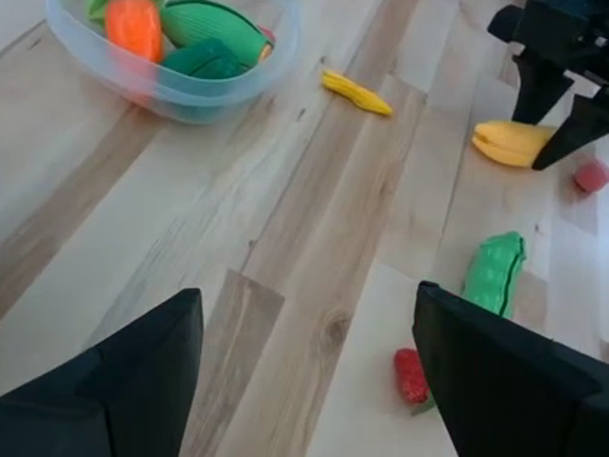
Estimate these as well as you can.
In three-dimensional space, how far apart are the spot at pixel 436,379 and the spot at pixel 277,231? A rough figure will do. Say it as you would aloud.
=> Nine inches
Give the pixel coordinates of the orange carrot. (Use "N/A" if it's out of view.)
=> 134,22
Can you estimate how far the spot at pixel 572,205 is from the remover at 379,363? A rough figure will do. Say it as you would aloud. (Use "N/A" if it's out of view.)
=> N/A
